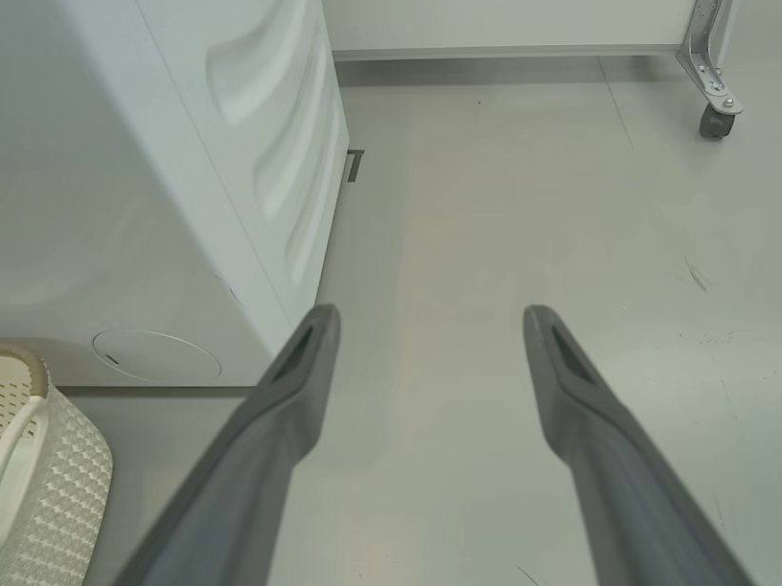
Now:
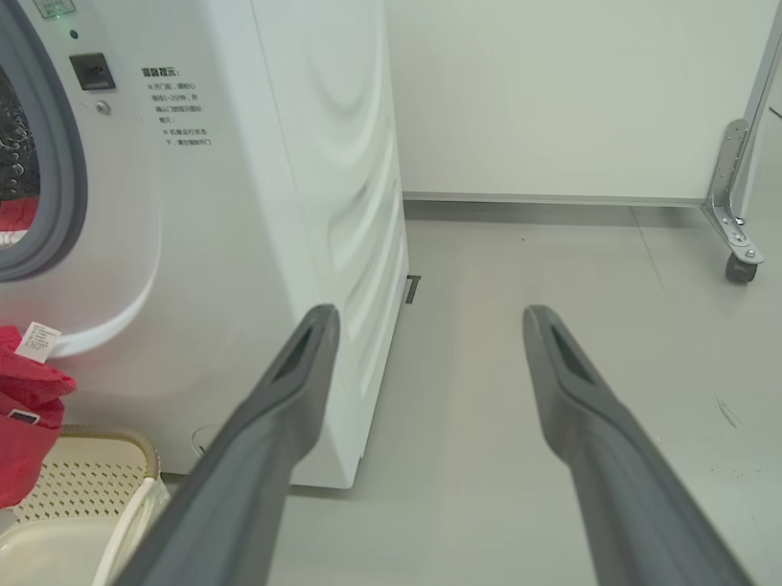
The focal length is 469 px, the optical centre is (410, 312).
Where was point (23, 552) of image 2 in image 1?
out of view
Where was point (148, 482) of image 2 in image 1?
[34, 400]
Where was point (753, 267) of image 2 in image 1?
[730, 119]
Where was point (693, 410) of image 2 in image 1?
[661, 277]
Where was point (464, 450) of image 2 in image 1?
[415, 337]
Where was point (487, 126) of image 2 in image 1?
out of view
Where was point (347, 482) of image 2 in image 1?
hidden
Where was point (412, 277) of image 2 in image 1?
[354, 152]
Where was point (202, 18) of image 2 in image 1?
out of view
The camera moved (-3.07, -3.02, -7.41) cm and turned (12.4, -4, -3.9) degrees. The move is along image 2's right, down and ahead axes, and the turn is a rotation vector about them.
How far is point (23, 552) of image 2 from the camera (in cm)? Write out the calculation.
In image 1: out of view, so can't triangulate
Depth ≈ 52.7 cm
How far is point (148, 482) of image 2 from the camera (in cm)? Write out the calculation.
In image 1: (34, 400)
Lens distortion: too large to triangulate
Depth ≈ 41.7 cm
